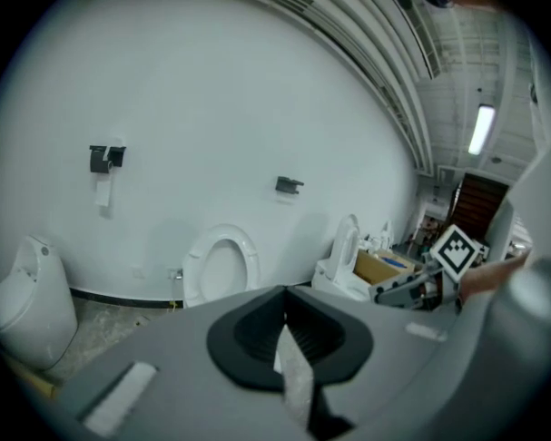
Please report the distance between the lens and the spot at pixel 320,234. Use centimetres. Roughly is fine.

134 centimeters from the camera.

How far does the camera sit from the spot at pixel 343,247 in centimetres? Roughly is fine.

Around 98 centimeters.

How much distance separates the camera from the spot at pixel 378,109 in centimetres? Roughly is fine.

About 128 centimeters.

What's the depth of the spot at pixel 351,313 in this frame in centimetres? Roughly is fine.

I'd say 6 centimeters.

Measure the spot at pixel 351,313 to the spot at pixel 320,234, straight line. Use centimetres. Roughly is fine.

I get 135 centimeters.

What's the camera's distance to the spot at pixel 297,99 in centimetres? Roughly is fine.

Approximately 82 centimeters.

